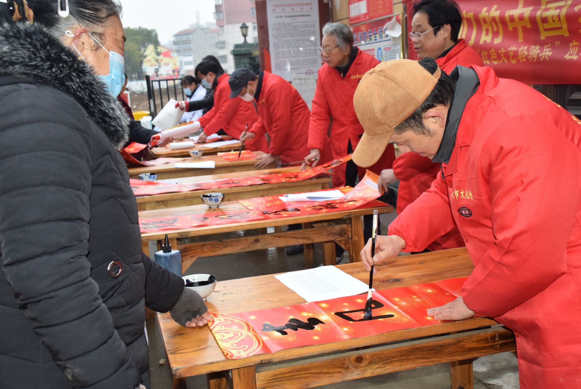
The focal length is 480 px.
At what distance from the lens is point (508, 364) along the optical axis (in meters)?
2.28

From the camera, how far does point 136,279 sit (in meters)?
0.98

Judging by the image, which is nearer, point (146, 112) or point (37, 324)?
point (37, 324)

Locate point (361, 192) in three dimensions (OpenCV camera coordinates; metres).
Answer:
(0.41, -0.01, 2.76)

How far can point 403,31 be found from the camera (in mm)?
4285

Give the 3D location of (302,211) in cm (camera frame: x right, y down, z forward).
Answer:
(6, 9, 252)

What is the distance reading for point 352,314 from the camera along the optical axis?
135cm

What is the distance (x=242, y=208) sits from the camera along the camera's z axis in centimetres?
267

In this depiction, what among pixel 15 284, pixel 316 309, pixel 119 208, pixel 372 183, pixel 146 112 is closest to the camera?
pixel 15 284

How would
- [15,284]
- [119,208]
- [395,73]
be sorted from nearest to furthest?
[15,284], [119,208], [395,73]

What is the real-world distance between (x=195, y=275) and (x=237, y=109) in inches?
168

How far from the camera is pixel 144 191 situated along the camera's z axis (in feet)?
10.0

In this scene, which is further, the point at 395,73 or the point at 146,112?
the point at 146,112

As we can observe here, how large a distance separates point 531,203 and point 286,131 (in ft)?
10.8

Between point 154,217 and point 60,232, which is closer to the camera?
point 60,232

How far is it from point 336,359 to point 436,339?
308mm

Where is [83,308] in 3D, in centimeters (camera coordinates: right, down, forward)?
(-34, 19, 79)

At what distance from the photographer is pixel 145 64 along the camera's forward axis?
11.3m

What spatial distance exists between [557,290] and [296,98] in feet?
11.3

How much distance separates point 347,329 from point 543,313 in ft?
1.51

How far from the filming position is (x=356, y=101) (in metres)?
1.25

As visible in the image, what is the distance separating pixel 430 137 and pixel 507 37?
204 cm

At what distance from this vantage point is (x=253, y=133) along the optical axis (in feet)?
15.6
